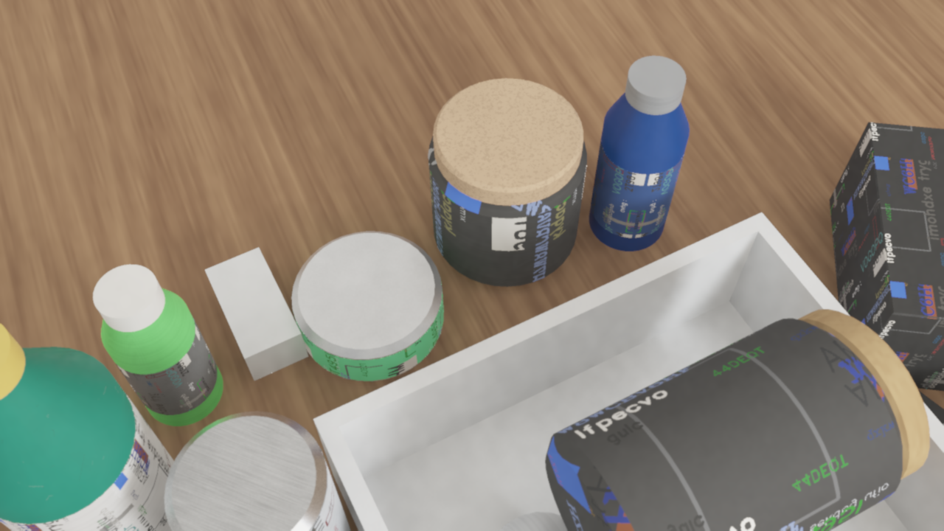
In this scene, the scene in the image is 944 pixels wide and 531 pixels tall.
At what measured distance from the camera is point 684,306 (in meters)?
0.543

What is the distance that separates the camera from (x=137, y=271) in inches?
18.16

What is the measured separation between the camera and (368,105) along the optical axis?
0.663 metres

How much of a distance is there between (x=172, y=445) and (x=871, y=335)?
0.361 meters

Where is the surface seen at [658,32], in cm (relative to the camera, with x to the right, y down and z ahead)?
(13.6, -17.0, 69.9)

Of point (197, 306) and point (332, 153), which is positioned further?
point (332, 153)

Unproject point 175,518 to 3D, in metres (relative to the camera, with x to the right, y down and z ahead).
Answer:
(-0.117, 0.100, 0.380)

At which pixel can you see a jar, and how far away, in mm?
(507,181), 505 mm

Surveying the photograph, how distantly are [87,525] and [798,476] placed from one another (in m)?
0.290

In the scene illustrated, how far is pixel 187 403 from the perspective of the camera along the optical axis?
51.5cm

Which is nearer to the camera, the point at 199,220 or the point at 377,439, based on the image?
the point at 377,439

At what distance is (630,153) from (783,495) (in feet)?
0.697

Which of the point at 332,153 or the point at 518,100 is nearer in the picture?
the point at 518,100

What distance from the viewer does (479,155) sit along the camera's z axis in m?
0.515

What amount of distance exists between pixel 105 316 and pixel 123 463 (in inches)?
3.32

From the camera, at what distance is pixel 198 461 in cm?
39.3

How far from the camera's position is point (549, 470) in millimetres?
422

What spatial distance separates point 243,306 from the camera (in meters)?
0.543
